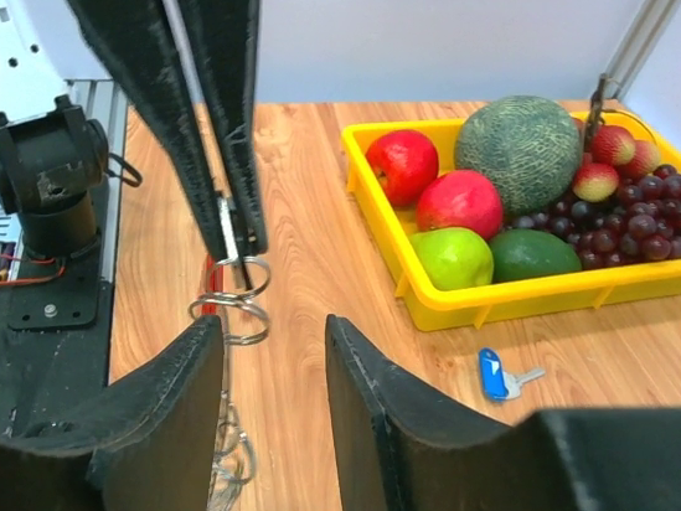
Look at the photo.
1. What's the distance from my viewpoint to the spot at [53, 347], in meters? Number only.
0.401
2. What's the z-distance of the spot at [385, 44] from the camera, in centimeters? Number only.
73.3
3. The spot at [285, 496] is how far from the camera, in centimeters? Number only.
36.0
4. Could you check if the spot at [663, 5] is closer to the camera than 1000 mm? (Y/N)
Y.
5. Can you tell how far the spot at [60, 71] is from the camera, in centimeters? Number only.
65.9
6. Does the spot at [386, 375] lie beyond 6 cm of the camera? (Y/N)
Y.
